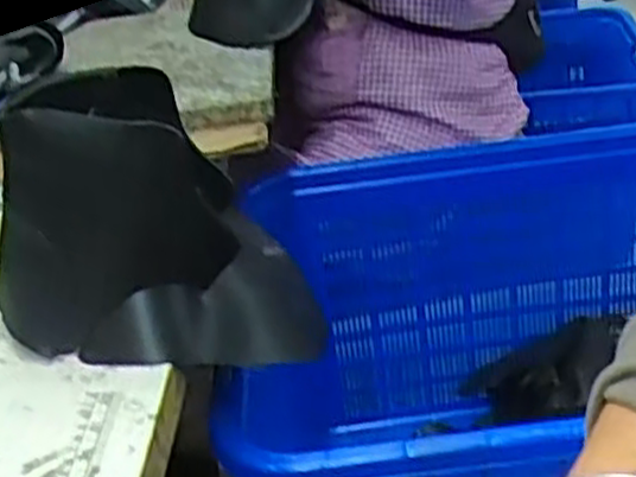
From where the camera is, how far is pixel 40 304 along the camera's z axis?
64.8 cm

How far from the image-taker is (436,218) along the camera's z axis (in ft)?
3.749

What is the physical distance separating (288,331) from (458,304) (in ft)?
1.725

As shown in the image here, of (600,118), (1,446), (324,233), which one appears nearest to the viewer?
(1,446)

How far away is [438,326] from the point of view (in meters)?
1.210

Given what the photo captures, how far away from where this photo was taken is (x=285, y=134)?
1.272 meters

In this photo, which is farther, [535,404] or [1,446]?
[535,404]

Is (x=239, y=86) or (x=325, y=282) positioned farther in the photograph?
(x=325, y=282)

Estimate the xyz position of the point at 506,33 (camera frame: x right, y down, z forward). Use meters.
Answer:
(0.262, -0.285, 1.232)

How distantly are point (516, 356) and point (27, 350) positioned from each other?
73.6 centimetres

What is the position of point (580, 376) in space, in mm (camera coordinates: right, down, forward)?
(330, 174, 1109)

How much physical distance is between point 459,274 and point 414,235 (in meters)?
0.089

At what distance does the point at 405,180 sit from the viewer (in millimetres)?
1109

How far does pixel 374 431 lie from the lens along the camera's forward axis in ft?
4.043

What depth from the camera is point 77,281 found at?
0.645m

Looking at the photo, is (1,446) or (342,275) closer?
(1,446)

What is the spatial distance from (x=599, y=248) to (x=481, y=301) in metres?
0.175

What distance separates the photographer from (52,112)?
24.26 inches

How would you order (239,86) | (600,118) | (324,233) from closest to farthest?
(239,86) → (324,233) → (600,118)

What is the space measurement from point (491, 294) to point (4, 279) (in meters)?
0.721

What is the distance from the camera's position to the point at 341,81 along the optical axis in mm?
1201

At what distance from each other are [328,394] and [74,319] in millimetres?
618

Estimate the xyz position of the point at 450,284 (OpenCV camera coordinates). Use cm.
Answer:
(17.8, 6.1, 119.2)
